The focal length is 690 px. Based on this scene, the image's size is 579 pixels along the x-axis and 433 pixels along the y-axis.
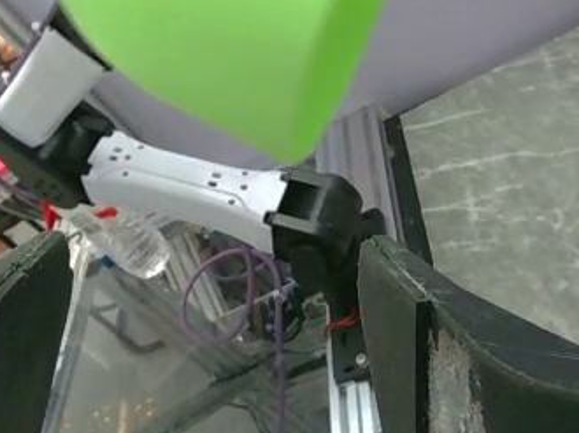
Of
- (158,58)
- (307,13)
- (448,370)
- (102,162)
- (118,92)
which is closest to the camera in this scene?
(448,370)

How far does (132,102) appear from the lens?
34.86 inches

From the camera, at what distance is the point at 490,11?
0.81 meters

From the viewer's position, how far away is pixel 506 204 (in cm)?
68.3

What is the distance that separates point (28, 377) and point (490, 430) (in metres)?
0.07

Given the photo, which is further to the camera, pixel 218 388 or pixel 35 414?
pixel 218 388

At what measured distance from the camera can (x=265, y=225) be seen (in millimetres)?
609

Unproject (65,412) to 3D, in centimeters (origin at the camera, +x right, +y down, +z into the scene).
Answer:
(-29.4, 25.6, 90.4)

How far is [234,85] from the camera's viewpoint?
0.18m

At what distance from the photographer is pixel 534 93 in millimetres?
756

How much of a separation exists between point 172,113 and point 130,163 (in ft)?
0.91

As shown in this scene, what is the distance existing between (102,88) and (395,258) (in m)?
0.80

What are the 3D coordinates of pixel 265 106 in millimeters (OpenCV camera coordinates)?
(-6, -29, 179)

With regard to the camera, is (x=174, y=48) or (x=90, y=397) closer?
(x=174, y=48)

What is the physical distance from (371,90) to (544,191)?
291 mm

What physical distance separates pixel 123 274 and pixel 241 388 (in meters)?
0.23

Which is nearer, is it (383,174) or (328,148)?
(383,174)

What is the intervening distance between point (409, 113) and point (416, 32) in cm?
9.8

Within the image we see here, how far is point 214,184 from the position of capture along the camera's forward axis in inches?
24.64

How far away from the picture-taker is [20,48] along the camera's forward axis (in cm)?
79.1

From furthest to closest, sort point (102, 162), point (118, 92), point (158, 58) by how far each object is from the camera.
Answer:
point (118, 92) → point (102, 162) → point (158, 58)

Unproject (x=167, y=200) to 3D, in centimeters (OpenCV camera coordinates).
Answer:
(-11.4, -1.5, 63.6)

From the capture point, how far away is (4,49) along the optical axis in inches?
39.07
